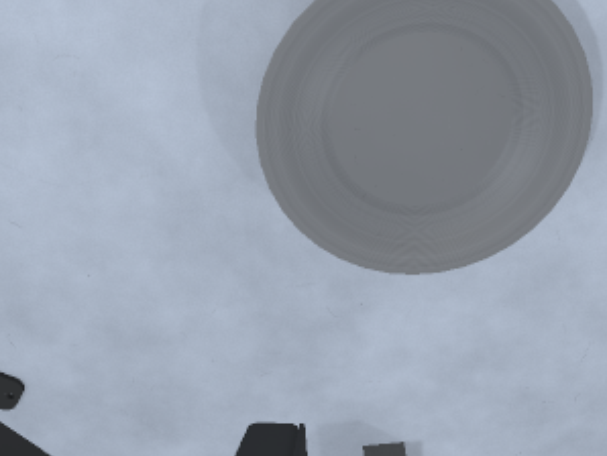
[INFO] the point at x=86, y=241 depth from viewpoint: 36.7 centimeters
[INFO] the point at x=147, y=239 observed depth: 36.5 centimeters
[INFO] distance from the plate at pixel x=424, y=115 to the point at x=449, y=351: 15.2 centimeters
[INFO] the plate at pixel x=424, y=115 depth estimate: 32.3 centimeters
[INFO] the point at x=449, y=351 depth estimate: 40.3 centimeters
[INFO] the point at x=363, y=263 → the point at x=249, y=259 length: 6.2 centimeters
[INFO] the point at x=550, y=159 distance to camera: 32.3 centimeters
